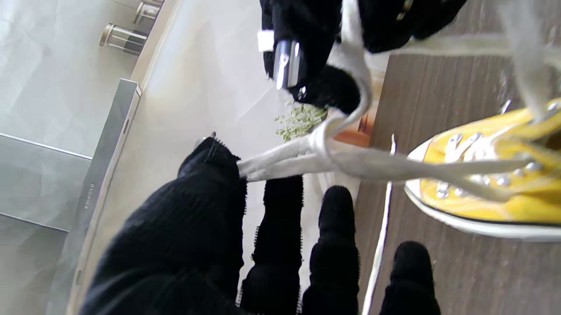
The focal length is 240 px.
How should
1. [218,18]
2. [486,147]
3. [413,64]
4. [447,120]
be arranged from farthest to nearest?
[218,18]
[413,64]
[447,120]
[486,147]

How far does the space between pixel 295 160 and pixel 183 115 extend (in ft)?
1.598

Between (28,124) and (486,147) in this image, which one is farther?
(28,124)

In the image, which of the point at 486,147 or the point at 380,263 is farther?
the point at 380,263

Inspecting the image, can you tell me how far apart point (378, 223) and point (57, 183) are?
62.4 cm

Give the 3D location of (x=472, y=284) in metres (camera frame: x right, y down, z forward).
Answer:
(0.143, 0.081, 0.168)

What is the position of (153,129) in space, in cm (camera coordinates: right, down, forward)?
(-25.3, -8.6, 51.0)

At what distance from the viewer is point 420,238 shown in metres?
0.234

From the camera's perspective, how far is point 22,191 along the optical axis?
500mm

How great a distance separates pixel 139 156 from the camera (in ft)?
1.642

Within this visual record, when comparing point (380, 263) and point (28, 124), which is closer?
point (380, 263)

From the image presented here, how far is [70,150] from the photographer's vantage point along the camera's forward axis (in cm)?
50.4

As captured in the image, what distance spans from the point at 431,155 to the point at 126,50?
618mm

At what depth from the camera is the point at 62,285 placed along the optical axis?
452mm

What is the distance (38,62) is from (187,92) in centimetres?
34.1

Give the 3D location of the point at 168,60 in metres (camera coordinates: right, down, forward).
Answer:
(-0.230, -0.246, 0.534)

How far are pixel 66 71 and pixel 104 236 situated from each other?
374mm

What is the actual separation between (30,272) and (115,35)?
1.760 feet

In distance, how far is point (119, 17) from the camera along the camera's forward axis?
531 millimetres

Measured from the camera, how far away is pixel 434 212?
0.181 meters

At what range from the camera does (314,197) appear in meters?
0.506

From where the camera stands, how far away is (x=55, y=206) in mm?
496

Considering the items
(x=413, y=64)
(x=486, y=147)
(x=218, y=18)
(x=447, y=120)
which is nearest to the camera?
(x=486, y=147)
